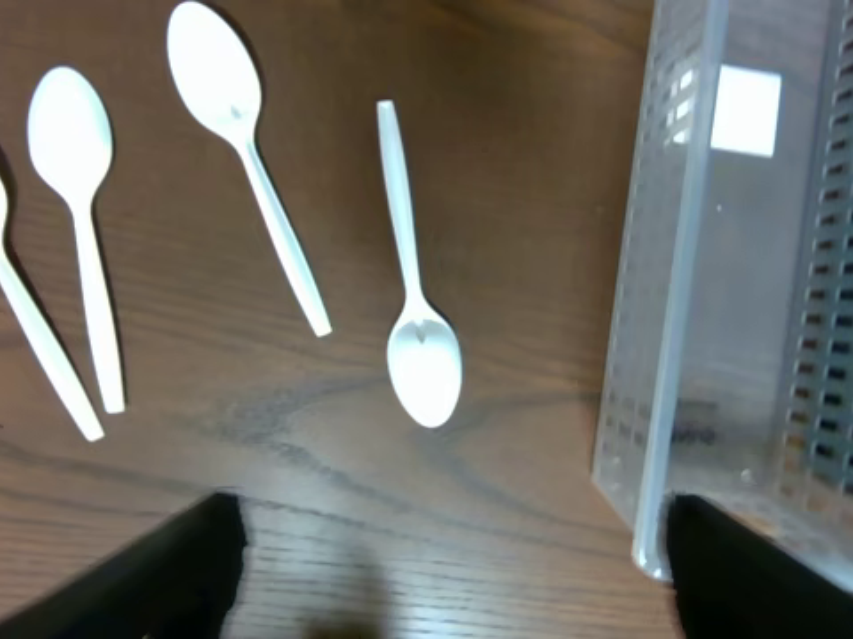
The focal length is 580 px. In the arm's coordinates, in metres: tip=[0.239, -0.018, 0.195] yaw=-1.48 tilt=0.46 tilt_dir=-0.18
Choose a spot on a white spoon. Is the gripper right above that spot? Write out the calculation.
White spoon: at (427, 371)
Where the gripper would land: (394, 379)
Offset right in the image ≈ 0.017 m
Offset up in the image ≈ 0.004 m
Image right, in the arm's axes = (cos(yaw), sin(yaw)) = (cos(-1.48), sin(-1.48)) = (0.091, -0.996)
Image up, in the arm's axes = (-sin(yaw), cos(yaw)) = (0.996, 0.091)
Move = offset right × image right + offset up × image up = 0.017 × (0.091, -0.996) + 0.004 × (0.996, 0.091) = (0.006, -0.017) m
Goal = tip + move = (0.239, -0.018) + (0.006, -0.017) = (0.245, -0.035) m
Distance to move = √(0.006² + (-0.017)²) = 0.018 m
Lined up (within 0.02 m)? 0.018 < 0.02, so yes
